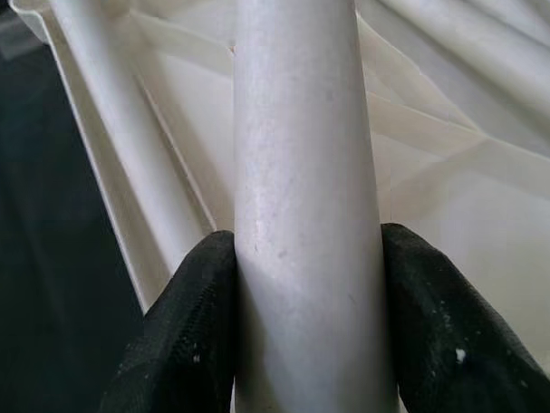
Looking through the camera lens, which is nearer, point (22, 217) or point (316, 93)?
point (316, 93)

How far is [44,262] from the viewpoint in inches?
8.10

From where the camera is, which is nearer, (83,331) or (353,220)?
(353,220)

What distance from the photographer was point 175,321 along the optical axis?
0.198 ft

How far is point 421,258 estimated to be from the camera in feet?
0.233

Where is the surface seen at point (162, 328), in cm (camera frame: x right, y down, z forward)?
(-1.8, 2.0, 6.0)

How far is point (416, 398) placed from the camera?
0.065m

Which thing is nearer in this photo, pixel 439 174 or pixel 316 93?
pixel 316 93

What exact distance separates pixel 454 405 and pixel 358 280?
2.5cm

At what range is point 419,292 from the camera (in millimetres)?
65

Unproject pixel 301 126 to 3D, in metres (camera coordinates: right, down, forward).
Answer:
(0.006, -0.018, 0.081)

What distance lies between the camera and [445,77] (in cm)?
19.1

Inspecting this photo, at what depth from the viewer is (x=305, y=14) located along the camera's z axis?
0.289 feet

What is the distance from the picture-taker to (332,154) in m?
0.079

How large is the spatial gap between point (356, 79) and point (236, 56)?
1.21 inches

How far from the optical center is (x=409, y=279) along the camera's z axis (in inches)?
2.71

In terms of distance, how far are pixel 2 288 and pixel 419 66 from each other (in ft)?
0.843

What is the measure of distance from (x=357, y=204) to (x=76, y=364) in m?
0.177

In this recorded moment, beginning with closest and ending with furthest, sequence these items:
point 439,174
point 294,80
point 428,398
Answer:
1. point 428,398
2. point 294,80
3. point 439,174

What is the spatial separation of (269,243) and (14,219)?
21.0cm

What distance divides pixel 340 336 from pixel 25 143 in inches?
9.91

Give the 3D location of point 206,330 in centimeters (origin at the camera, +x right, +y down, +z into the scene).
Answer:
(-1.1, 2.0, 6.1)

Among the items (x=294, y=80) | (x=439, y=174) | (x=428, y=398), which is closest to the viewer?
(x=428, y=398)
